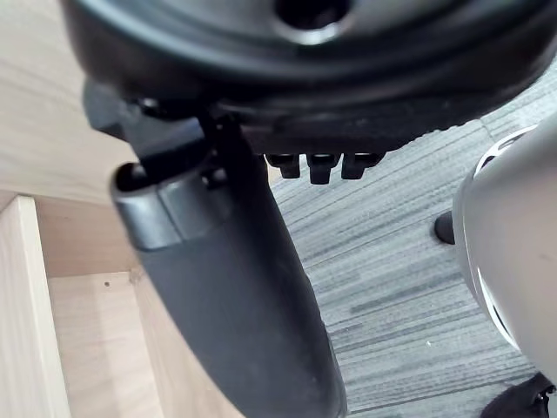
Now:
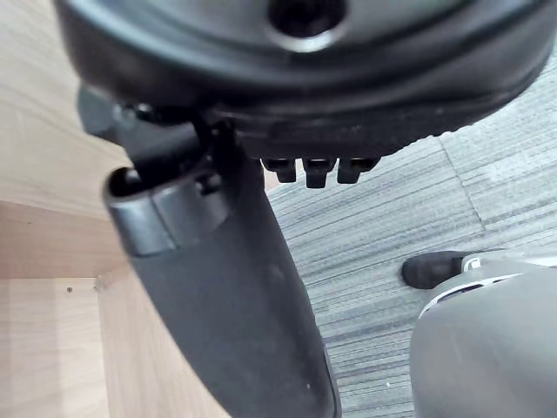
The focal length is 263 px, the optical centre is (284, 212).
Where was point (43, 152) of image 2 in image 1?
[75, 142]
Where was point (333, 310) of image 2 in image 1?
[365, 277]
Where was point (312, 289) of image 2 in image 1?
[340, 259]
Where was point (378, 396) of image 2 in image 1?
[419, 356]
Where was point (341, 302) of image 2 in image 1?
[372, 269]
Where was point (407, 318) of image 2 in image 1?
[443, 277]
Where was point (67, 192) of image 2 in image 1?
[100, 182]
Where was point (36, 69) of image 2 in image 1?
[61, 51]
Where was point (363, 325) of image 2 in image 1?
[397, 288]
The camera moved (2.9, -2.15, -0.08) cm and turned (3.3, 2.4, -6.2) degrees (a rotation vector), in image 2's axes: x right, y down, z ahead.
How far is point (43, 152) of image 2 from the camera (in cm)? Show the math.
In image 1: (75, 142)
Lens distortion: small
Without the rotation = (75, 142) rotated by (-3.3, -2.4, 6.2) degrees = (68, 133)
Parallax in x = 68 - 43 = 25 px
Pixels from centre = 68 - 284 = -216 px
Depth = (focal length * move right - pixels from centre * move ahead) / parallax = (263 * 2.9 - (-216) * (-0.08)) / 25 = (762.7 - 17.28) / 25 = 745.42 / 25 = 29.8 cm
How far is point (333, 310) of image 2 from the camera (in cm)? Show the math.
In image 1: (365, 277)
Lens distortion: small
Without the rotation = (365, 277) rotated by (-3.3, -2.4, 6.2) degrees = (346, 300)
Parallax in x = 346 - 333 = 13 px
Pixels from centre = 346 - 284 = 62 px
Depth = (focal length * move right - pixels from centre * move ahead) / parallax = (263 * 2.9 - 62 * (-0.08)) / 13 = (762.7 - (-4.96)) / 13 = 767.66 / 13 = 59.1 cm
